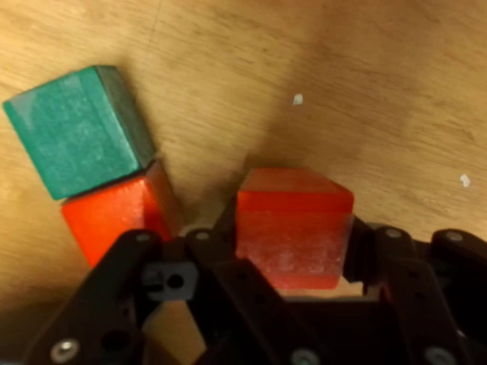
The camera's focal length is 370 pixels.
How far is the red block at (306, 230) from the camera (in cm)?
13.0
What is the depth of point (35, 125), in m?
0.131
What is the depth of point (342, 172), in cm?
16.4
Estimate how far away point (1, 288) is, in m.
0.183
